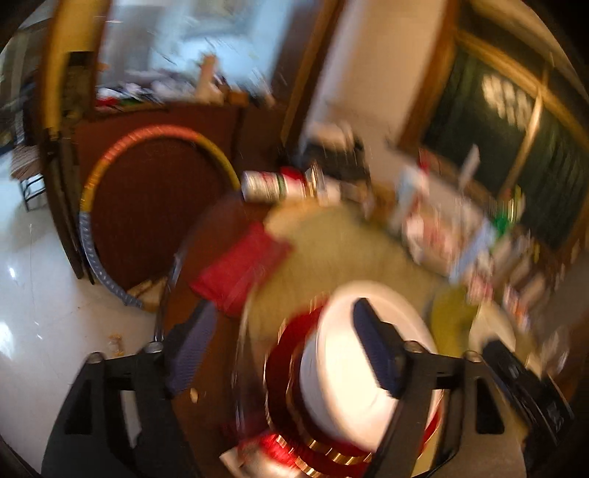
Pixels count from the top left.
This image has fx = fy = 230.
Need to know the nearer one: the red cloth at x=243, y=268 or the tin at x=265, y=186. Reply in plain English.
In this photo, of the red cloth at x=243, y=268 and the tin at x=265, y=186, the one closer to the camera is the red cloth.

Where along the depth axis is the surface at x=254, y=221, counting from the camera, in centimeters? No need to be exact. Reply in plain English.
The camera is separated from the surface at x=254, y=221 by 44 cm.

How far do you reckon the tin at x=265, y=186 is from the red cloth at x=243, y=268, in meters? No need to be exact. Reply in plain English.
The distance separating the tin at x=265, y=186 and the red cloth at x=243, y=268 is roughly 0.23 m.

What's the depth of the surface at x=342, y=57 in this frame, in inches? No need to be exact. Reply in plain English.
The camera is separated from the surface at x=342, y=57 by 54 in.

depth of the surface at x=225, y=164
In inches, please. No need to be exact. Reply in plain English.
Along the camera's viewing axis, the surface at x=225, y=164 is 43 in out.

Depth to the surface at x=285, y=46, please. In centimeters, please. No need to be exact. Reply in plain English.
The surface at x=285, y=46 is at a depth of 116 cm.

